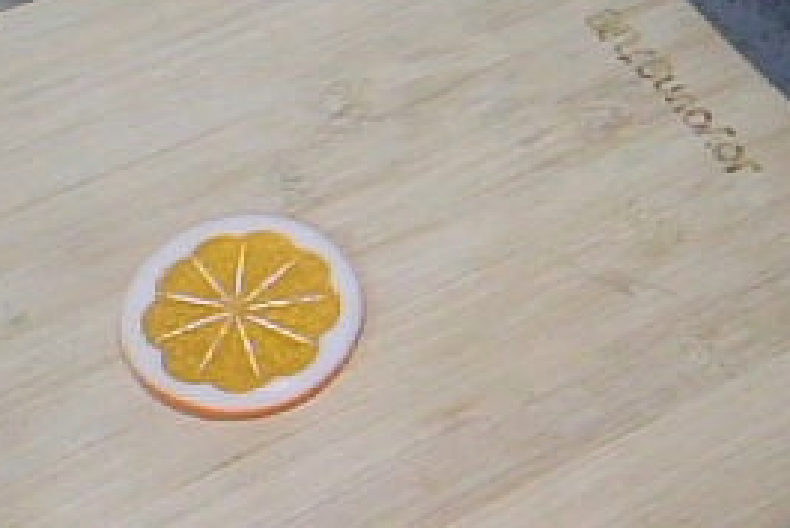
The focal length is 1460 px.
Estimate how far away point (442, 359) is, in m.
0.34
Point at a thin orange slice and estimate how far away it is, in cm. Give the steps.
Position in the image: (245, 302)
Edge pixels: (123, 316), (362, 316)
Size in pixels = 362 - 123 = 239 px
Real size: about 5.6 cm
Distance = focal length * real size / size in pixels = 1460 * 5.6 / 239 = 34.2 cm
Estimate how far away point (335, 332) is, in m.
0.34
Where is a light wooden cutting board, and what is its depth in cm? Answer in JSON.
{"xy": [657, 341], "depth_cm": 34.3}
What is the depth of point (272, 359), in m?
0.34
